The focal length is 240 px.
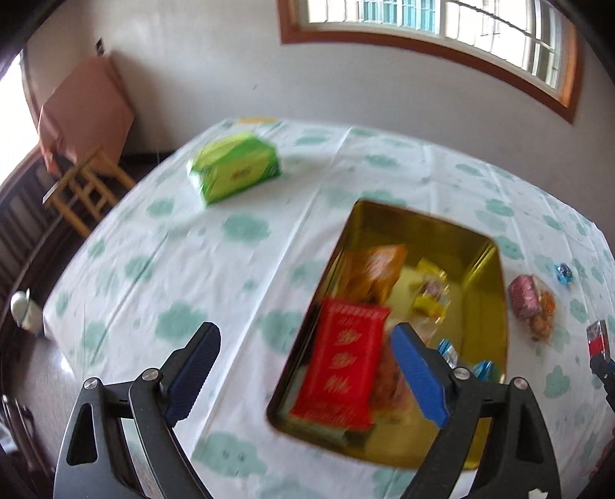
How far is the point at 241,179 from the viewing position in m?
0.329

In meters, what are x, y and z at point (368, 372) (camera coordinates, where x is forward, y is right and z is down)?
(0.159, 0.046, 0.083)

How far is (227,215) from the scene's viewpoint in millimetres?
319

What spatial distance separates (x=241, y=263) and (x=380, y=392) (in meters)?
0.200

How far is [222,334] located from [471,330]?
0.257 m

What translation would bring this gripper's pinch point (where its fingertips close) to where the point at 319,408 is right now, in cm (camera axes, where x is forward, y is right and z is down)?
(1.6, 1.0, 7.2)

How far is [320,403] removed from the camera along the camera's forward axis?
0.485 ft

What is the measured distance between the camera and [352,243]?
10.62 inches

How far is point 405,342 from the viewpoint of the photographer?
9.4 centimetres

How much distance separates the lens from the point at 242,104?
1147 millimetres

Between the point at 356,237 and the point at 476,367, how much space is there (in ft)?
0.643

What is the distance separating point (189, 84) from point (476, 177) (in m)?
1.664

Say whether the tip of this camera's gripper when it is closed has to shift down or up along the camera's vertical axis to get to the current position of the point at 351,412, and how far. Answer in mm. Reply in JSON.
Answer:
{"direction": "down", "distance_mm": 75}

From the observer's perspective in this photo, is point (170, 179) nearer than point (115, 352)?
No

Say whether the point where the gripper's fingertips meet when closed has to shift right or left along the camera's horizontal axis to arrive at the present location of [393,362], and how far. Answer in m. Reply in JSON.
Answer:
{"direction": "right", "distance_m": 0.071}

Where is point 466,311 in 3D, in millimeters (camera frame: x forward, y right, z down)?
(212, 176, 56)

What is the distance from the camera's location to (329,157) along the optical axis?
1.306 feet

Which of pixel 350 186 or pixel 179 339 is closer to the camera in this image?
pixel 179 339

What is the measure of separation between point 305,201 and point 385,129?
979 mm

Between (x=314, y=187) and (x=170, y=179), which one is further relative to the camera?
(x=170, y=179)

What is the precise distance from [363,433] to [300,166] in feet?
1.271

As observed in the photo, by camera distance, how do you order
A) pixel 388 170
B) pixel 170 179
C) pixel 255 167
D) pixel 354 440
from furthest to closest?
pixel 170 179
pixel 388 170
pixel 255 167
pixel 354 440

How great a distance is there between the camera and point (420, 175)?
0.360m

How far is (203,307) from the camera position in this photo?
0.235 m

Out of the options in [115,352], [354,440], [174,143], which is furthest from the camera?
[174,143]

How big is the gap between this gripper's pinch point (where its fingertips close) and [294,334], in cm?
9.1

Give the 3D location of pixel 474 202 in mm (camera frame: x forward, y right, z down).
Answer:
(317, 285, -98)
